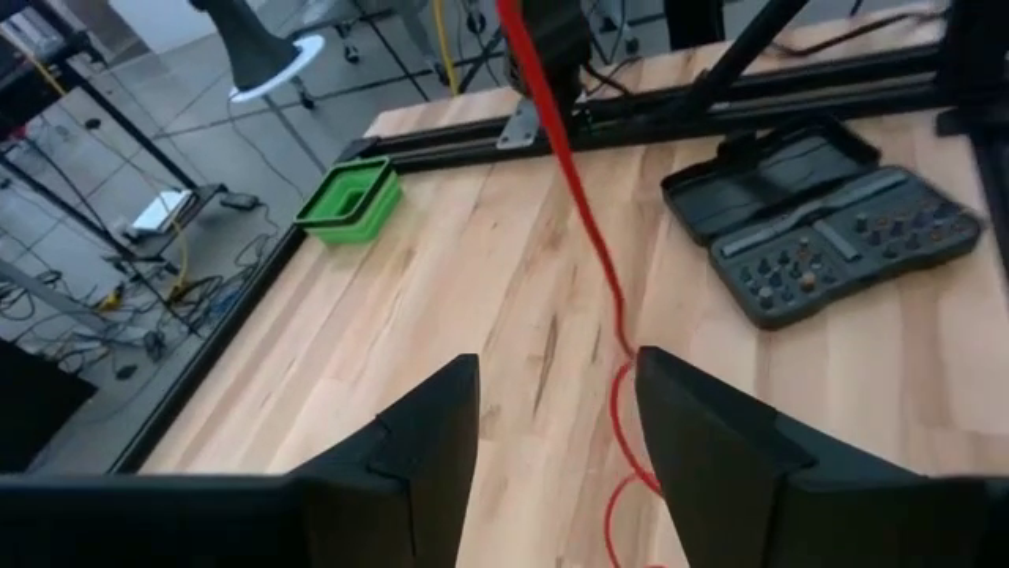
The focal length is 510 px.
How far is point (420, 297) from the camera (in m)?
0.546
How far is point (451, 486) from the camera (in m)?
0.083
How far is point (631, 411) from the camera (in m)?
0.371
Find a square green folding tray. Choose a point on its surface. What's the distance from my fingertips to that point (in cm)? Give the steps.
Where the fingertips would meet: at (556, 378), depth ~ 11.0 cm
Square green folding tray: at (335, 226), depth ~ 64.4 cm
Ahead = object depth - fingertip depth = 64.4 - 11.0 = 53.4 cm
Right of the fingertips ~ -22.9 cm
Down from the fingertips ~ -9.8 cm
Total distance = sqrt(ahead**2 + right**2 + down**2) = sqrt(53.4**2 + (-22.9)**2 + (-9.8)**2) = 58.9 cm
